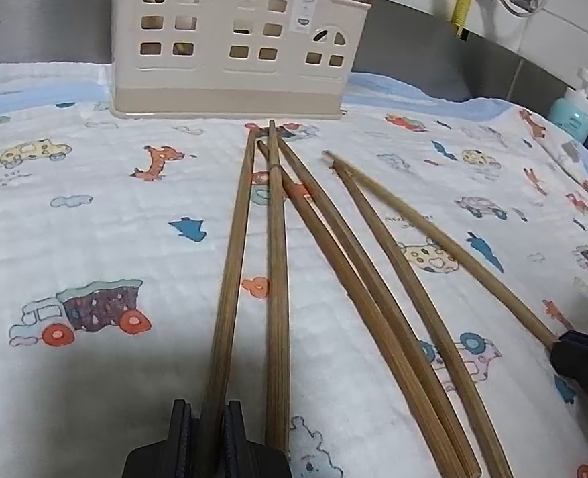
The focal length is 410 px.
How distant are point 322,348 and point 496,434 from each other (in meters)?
0.08

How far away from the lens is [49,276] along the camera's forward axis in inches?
5.70

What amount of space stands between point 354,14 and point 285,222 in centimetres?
19.6

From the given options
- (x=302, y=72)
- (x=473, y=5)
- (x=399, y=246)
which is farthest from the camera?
(x=473, y=5)

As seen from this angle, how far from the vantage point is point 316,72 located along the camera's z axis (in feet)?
1.02

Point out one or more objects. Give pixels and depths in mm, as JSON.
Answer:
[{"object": "loose chopsticks", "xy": [365, 311], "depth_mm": 171}, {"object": "cream utensil holder", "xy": [237, 29], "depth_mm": 261}]

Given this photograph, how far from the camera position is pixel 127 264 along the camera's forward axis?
0.526 ft

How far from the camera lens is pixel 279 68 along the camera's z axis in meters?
0.29

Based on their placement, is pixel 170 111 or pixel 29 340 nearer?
pixel 29 340

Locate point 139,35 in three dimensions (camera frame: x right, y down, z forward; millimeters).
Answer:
(-94, -140, 240)

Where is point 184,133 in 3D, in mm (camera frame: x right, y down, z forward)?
(-70, -72, 264)

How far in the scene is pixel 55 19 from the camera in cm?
27.4

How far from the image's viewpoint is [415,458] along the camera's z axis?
126mm

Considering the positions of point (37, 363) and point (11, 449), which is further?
point (37, 363)

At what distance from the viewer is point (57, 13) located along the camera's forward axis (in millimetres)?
273

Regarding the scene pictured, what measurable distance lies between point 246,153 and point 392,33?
330mm

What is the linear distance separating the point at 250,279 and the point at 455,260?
0.405 feet

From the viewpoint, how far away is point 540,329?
197 millimetres
